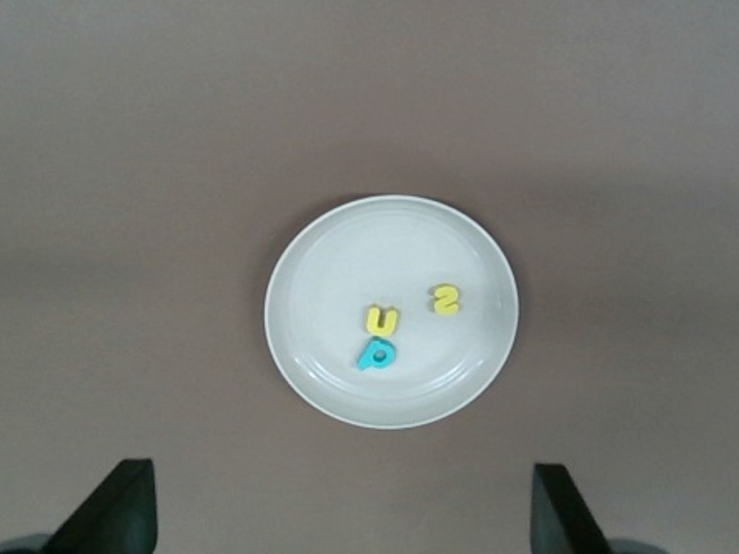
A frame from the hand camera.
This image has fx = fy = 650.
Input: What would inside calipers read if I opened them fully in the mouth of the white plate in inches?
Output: 7.4in.
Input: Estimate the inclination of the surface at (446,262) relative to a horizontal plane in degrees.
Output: 2°.
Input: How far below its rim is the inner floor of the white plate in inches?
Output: 0.7in.
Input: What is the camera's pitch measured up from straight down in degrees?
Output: 20°.
